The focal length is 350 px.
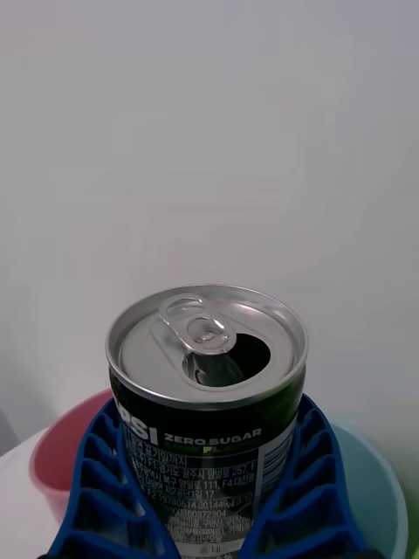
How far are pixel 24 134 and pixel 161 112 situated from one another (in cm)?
25.2

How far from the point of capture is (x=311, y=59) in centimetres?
20.1

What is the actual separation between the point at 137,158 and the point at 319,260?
0.192 metres

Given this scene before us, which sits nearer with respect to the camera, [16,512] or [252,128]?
[252,128]

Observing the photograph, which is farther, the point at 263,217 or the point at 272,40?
the point at 263,217

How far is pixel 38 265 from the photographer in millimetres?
542

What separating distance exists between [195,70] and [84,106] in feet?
0.489

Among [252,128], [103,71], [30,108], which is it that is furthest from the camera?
[30,108]

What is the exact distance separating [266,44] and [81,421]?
0.385 meters

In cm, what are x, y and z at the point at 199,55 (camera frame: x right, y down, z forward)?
(-0.5, -16.3, 24.5)

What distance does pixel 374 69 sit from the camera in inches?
7.21

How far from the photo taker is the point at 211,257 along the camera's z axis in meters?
0.304

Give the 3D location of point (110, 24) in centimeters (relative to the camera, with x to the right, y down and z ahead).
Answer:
(-8.0, -21.7, 28.5)

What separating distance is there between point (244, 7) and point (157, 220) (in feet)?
0.587

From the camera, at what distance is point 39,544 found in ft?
1.594

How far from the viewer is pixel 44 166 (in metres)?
0.429

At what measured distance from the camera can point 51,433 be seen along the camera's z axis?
347mm

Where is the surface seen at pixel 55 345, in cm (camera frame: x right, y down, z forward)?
(-27.2, 11.5, 61.8)

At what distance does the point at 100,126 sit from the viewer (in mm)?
336

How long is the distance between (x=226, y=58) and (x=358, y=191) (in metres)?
0.128

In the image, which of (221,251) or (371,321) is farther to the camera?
(221,251)

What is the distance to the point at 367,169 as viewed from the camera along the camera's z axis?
202 mm

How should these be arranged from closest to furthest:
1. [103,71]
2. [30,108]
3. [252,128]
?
[252,128]
[103,71]
[30,108]
